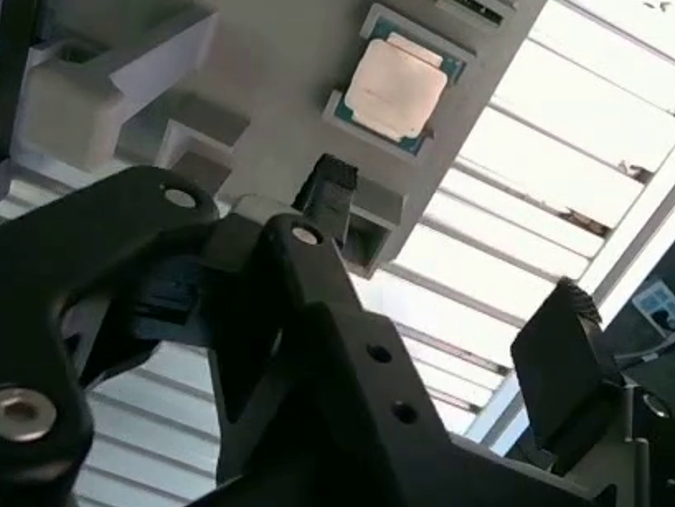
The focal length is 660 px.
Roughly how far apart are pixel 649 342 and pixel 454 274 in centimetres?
113.4

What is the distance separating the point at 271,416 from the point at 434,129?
0.277 metres

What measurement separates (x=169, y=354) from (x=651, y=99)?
0.346 m

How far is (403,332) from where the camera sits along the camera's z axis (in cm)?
42.8

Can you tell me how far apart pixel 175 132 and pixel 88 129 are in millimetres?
106

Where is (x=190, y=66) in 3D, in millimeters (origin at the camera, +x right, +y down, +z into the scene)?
(-73, -93, 341)

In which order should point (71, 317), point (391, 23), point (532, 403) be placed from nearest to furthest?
point (71, 317) → point (532, 403) → point (391, 23)

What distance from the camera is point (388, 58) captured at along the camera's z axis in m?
0.323

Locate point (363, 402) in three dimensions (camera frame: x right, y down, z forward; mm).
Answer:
(3, 17, 76)

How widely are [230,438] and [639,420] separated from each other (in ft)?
0.224

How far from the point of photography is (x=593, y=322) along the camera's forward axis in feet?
0.454

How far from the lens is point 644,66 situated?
0.327m

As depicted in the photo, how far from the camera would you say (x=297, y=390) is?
90 mm

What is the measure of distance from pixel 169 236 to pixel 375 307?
326 mm

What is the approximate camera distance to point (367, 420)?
0.074 m

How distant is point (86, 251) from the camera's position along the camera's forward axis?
0.090 metres

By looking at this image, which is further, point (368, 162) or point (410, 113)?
point (368, 162)

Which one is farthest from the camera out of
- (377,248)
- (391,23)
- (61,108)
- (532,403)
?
(377,248)

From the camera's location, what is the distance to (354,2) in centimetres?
32.7

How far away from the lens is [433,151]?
1.172ft

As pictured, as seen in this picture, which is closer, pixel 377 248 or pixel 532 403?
pixel 532 403

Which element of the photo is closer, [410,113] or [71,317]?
[71,317]

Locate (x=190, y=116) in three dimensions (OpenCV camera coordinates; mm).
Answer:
(-73, -69, 342)
